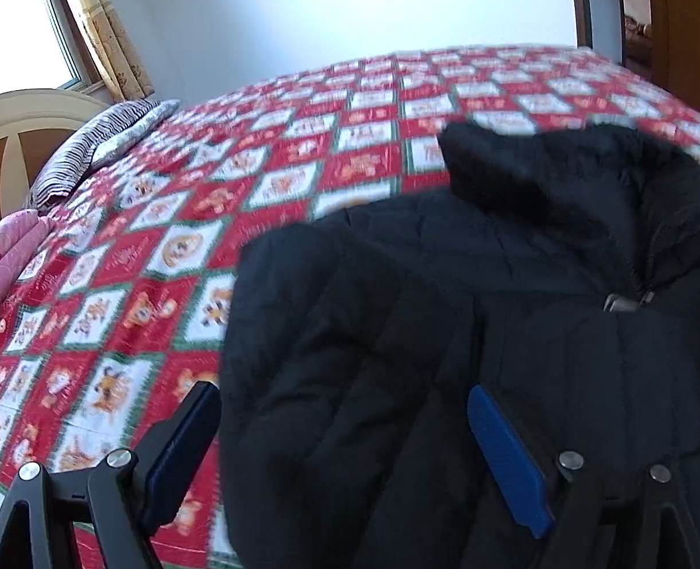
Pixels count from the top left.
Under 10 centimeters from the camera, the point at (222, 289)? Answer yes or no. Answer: No.
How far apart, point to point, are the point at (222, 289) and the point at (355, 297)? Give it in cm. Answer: About 15.9 centimeters.
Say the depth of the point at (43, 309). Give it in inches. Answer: About 12.9 inches.
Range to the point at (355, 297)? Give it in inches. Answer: About 5.8 inches.
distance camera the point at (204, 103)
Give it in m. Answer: About 0.985 meters.
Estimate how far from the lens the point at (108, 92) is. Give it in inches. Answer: About 43.6 inches.
